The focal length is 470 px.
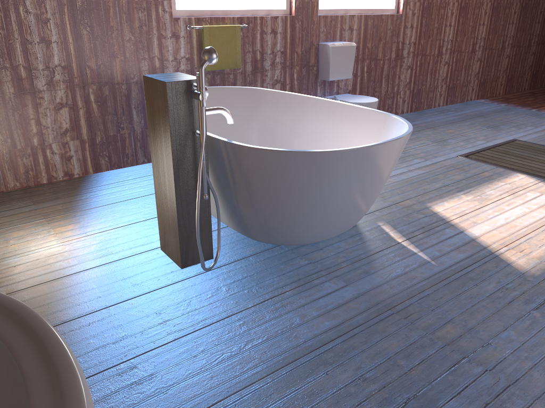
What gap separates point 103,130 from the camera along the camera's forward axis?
3762 mm

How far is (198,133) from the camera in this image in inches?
87.9

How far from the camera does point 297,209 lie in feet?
7.81

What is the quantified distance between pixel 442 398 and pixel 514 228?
1.63m

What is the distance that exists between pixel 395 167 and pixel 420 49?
245 centimetres

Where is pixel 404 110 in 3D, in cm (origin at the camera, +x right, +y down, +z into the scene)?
(165, -117, 590)

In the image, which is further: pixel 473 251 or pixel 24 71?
pixel 24 71

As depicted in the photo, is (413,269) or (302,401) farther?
(413,269)

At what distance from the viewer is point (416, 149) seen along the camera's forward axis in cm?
449

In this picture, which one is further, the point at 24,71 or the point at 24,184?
the point at 24,184

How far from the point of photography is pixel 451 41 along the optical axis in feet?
19.7

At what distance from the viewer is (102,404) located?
1626 mm

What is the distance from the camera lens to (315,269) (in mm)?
2450

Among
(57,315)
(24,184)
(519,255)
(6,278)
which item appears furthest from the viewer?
(24,184)

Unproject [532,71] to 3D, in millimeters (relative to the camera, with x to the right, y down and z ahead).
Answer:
(4122, -2097, 7483)

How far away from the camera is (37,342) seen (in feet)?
1.65

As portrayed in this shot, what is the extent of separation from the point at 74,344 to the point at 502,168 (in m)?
3.52

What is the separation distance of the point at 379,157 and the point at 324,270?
64cm

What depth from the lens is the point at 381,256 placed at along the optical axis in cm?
258

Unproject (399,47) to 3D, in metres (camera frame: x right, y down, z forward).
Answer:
(1.48, -1.82, 5.48)

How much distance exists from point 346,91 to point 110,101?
2.59 metres

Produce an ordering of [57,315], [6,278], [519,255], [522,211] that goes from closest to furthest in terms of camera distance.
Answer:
[57,315]
[6,278]
[519,255]
[522,211]

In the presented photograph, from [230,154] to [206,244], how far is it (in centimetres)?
51
